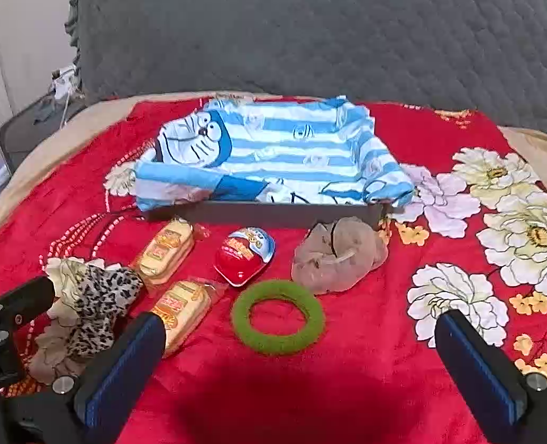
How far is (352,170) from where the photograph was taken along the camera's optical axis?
1.509 feet

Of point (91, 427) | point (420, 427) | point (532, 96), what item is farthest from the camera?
point (532, 96)

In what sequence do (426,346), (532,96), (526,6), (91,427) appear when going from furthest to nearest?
1. (532,96)
2. (526,6)
3. (426,346)
4. (91,427)

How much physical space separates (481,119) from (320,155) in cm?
37.6

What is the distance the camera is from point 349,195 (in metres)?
0.410

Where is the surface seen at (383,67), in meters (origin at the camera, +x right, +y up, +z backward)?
(0.251, 0.362, -0.669)

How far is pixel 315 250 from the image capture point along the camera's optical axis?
30.8 centimetres

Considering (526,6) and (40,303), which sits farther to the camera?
(526,6)

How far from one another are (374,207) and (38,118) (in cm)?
112.4

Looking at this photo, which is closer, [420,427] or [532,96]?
[420,427]

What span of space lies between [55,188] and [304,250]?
0.427 meters

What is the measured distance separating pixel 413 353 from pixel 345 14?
0.696 metres

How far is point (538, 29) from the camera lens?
50.1cm

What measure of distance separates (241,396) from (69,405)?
0.198 metres

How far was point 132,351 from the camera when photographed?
0.288 ft

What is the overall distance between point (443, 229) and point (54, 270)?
0.473 meters

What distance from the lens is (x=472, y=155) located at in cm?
45.4

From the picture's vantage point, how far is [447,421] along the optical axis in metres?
0.191

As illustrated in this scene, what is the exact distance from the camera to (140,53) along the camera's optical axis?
0.732 meters

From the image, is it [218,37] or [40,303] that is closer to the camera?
[40,303]

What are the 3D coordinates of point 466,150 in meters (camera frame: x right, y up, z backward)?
(0.322, 0.121, -0.467)

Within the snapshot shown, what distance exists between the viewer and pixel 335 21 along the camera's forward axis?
630mm

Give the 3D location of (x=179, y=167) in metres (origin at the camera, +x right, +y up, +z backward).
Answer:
(-0.103, 0.059, -0.342)
